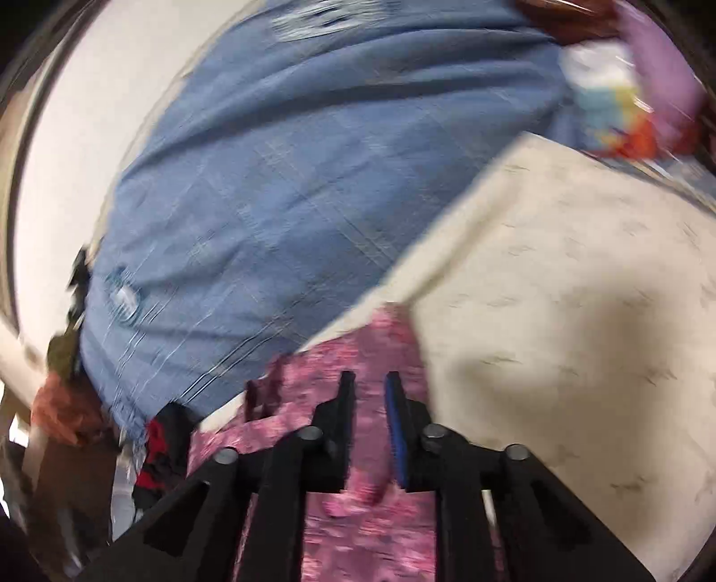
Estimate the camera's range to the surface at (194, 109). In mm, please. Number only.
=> 229
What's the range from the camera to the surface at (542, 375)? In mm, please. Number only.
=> 132
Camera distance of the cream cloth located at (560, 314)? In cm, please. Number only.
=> 14.3
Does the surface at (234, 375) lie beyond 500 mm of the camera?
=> No.
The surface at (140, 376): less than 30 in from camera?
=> Yes.
